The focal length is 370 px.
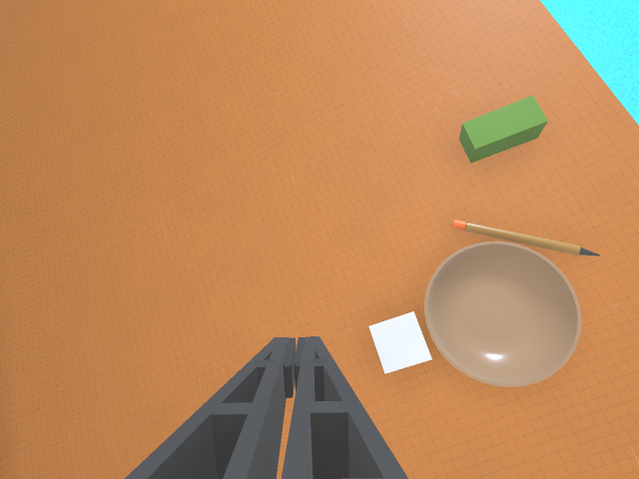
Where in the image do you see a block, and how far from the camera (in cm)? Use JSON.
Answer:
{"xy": [502, 129], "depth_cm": 38.6}

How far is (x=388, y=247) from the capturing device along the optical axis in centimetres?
42.2

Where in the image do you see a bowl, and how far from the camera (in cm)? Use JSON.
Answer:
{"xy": [502, 313], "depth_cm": 37.2}

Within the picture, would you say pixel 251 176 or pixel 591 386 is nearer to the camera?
pixel 591 386

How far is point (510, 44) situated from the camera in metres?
0.443

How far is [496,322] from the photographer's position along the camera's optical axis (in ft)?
1.220

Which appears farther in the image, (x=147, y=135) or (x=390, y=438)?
(x=147, y=135)

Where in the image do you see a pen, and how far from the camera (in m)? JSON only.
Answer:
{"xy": [522, 239], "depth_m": 0.379}

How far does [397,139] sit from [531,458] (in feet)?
1.184

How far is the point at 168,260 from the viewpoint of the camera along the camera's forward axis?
49.6 cm

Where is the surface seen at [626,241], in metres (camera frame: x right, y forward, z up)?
(0.305, 0.363, -0.002)

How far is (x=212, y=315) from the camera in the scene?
45.9cm

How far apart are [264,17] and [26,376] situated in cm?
62.2

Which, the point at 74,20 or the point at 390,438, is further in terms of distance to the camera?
the point at 74,20

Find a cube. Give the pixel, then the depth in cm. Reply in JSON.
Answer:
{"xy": [399, 342], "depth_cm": 35.1}

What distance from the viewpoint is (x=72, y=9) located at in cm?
68.1

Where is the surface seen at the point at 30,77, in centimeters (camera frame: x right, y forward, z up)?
(-52.6, 66.5, 29.5)

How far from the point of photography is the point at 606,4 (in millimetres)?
1272

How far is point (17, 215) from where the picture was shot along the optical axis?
23.23 inches

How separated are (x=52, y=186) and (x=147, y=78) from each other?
0.755ft

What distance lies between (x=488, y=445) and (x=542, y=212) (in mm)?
243
